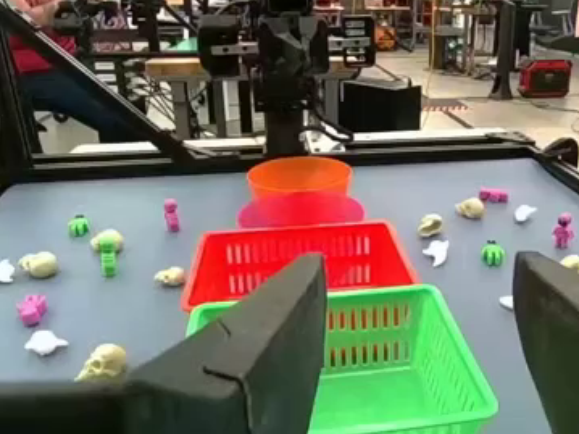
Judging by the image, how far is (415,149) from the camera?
764 millimetres

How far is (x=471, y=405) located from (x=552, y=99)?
4.825m

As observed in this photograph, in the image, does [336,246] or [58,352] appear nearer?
[58,352]

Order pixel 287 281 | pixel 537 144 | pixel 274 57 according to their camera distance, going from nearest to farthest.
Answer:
pixel 287 281, pixel 274 57, pixel 537 144

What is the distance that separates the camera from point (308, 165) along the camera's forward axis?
2.067 feet

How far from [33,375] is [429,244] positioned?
341 millimetres

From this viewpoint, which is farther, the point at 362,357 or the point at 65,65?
the point at 65,65

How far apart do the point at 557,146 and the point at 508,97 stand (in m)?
4.251

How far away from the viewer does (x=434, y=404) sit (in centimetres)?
30.4

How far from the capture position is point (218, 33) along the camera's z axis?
21.39 inches

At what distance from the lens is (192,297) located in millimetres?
349

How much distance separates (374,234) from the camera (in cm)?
42.8

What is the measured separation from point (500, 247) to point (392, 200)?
0.517 ft

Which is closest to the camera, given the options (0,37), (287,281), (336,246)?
(287,281)

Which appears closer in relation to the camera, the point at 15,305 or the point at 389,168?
the point at 15,305

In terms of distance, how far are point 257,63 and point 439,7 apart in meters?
4.585

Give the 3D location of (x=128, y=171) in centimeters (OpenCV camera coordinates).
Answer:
(-21.2, -6.2, 74.2)

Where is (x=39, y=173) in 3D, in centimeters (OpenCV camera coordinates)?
(-32.2, -5.8, 73.7)

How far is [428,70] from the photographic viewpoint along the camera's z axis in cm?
481.4

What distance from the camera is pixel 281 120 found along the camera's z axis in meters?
0.717

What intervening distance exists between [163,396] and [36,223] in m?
0.619

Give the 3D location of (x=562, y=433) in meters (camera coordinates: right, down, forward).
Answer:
(0.045, 0.036, 0.082)

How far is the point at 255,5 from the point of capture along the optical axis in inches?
22.81
